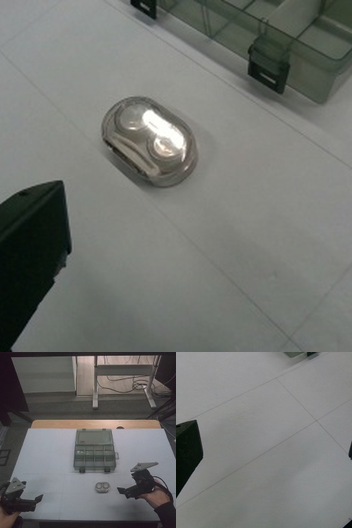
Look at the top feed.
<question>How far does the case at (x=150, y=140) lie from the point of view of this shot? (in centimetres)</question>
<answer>18.9 cm</answer>
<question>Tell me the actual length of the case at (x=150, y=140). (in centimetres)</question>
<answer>6.5 cm</answer>
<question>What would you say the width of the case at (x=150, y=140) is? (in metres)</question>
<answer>0.040 m</answer>
